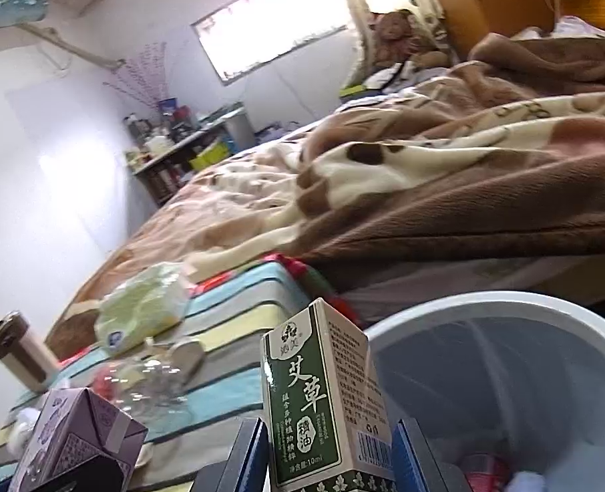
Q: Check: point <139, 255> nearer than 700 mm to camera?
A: No
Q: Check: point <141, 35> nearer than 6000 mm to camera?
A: Yes
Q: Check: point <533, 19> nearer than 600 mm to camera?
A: No
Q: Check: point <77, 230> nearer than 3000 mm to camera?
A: Yes
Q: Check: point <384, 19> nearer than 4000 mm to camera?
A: Yes
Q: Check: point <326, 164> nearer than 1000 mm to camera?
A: Yes
